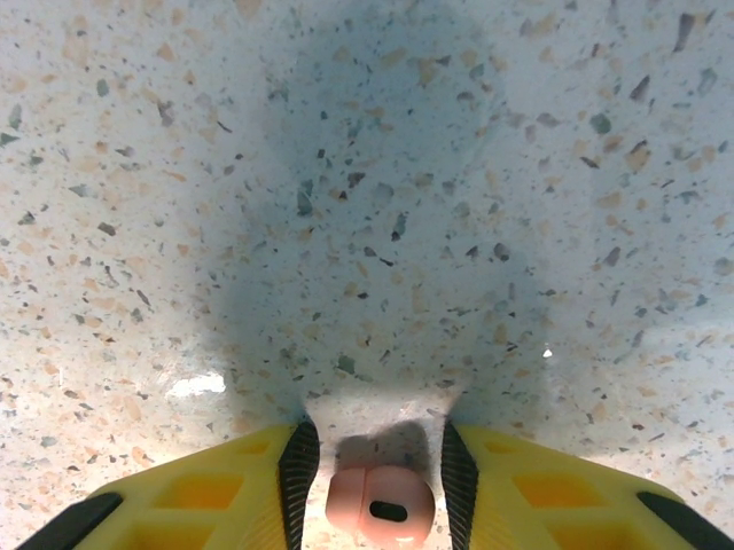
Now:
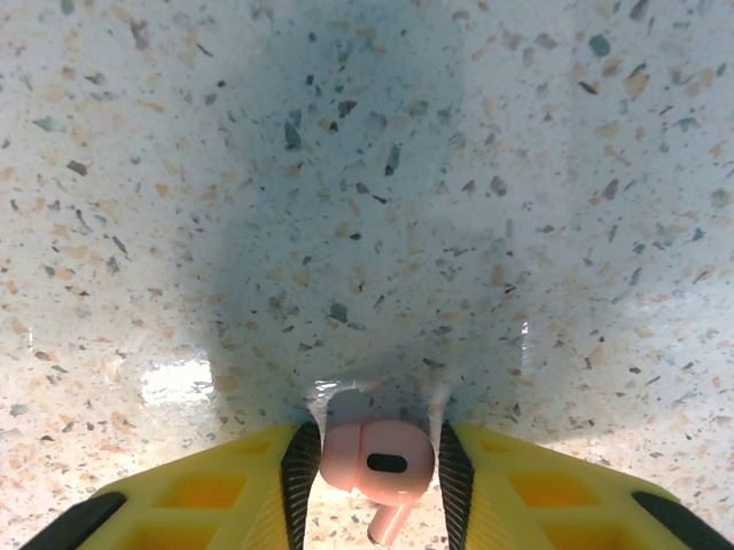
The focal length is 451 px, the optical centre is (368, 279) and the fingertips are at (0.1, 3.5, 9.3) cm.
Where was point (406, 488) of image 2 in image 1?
[407, 536]
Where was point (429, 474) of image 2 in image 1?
[430, 520]
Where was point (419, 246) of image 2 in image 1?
[423, 306]
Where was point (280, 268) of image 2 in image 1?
[291, 323]
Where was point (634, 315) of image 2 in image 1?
[637, 375]
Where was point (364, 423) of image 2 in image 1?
[369, 467]
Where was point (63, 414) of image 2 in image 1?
[88, 446]
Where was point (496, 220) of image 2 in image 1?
[498, 283]
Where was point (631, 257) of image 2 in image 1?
[633, 320]
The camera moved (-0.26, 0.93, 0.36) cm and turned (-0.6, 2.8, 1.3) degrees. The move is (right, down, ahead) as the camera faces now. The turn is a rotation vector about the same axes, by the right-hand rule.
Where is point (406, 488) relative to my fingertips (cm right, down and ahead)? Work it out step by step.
In image 1: (407, 536)
Lens distortion: small
Corrected for the turn = (407, 536) rotated by (0.6, -2.8, -1.3) degrees = (390, 528)
Shift in y = 528 - 488 = 40 px
Pixels from centre = 528 - 279 = 249 px
Depth = (focal length * move down - pixels from centre * move ahead) / shift = (451 * 0.93 - 249 * 0.36) / 40 = (419.43 - 89.64) / 40 = 329.79 / 40 = 8.2 cm
Right of the camera = (x - centre x) * depth / focal length = (406 - 368) * 8.2 / 451 = 0.7 cm
Down from the camera = (y - centre y) * depth / focal length = (488 - 279) * 8.2 / 451 = 3.8 cm
From the fingertips = (right, down, depth) - fingertips = (0.7, 3.8, 8.2) - (0.1, 3.5, 9.3) = (0.6, 0.3, -1.1) cm
If I closed now, would that point be between the fingertips? yes
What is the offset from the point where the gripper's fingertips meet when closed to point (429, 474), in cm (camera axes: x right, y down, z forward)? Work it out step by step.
In image 1: (430, 520)
Lens distortion: small
Corrected for the turn = (430, 520) rotated by (0.6, -2.8, -1.3) degrees = (413, 511)
Shift in y = 511 - 474 = 37 px
Pixels from centre = 511 - 279 = 232 px
Depth = (focal length * move down - pixels from centre * move ahead) / shift = (451 * 0.93 - 232 * 0.36) / 37 = (419.43 - 83.52) / 37 = 335.91 / 37 = 9.1 cm
Right of the camera = (x - centre x) * depth / focal length = (429 - 368) * 9.1 / 451 = 1.2 cm
Down from the camera = (y - centre y) * depth / focal length = (474 - 279) * 9.1 / 451 = 3.9 cm
From the fingertips = (right, down, depth) - fingertips = (1.2, 3.9, 9.1) - (0.1, 3.5, 9.3) = (1.1, 0.4, -0.2) cm
If I closed now, would that point be between the fingertips? yes
